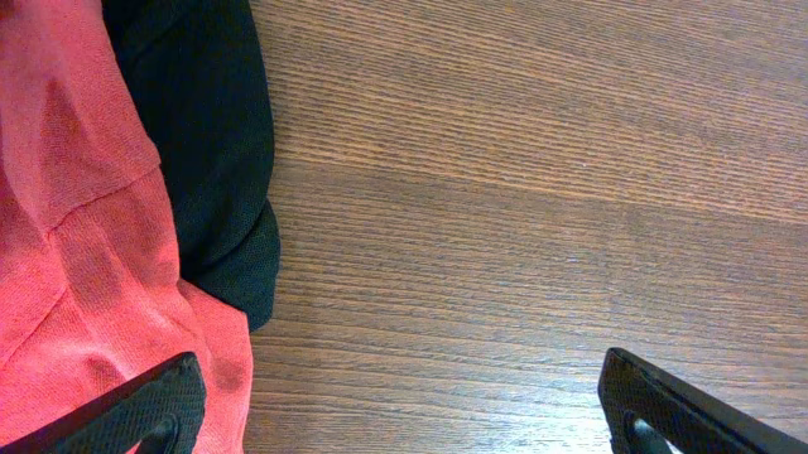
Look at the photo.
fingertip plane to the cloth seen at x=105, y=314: 0.023m
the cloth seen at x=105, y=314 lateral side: Left
